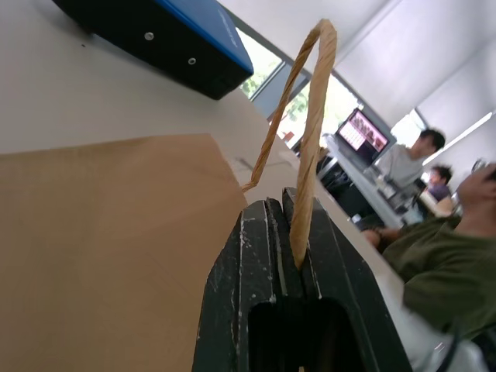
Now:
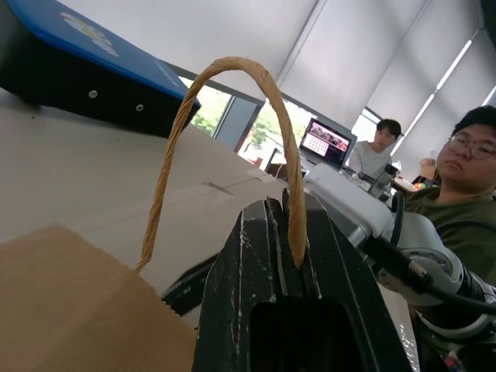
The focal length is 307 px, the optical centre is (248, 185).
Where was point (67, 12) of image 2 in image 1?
out of view
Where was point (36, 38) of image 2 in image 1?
out of view
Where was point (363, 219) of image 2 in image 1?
moved
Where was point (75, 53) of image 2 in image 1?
out of view
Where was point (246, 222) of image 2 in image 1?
on the gripper
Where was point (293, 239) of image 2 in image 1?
on the gripper
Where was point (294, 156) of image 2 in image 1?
moved
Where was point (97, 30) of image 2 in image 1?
out of view
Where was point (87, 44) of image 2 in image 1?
out of view
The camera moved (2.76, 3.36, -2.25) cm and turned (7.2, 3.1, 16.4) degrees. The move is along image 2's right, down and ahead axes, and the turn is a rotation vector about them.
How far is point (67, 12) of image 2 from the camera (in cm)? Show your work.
In image 1: out of view, so can't triangulate
Depth by eye ≈ 48.7 cm
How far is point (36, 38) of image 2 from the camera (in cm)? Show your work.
In image 1: out of view, so can't triangulate
Depth by eye ≈ 38.4 cm
